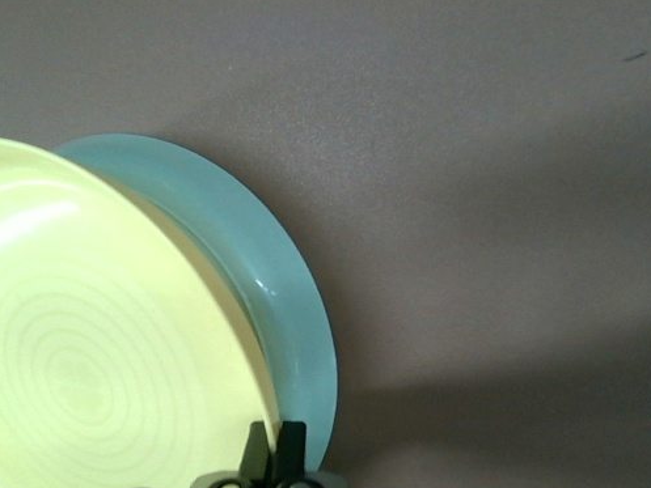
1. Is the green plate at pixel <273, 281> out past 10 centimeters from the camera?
yes
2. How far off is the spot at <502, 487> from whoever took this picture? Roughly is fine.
approximately 17 centimeters
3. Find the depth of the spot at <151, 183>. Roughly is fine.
approximately 18 centimeters
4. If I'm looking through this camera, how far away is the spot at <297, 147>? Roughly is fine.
approximately 17 centimeters
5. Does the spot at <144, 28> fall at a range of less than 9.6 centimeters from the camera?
no
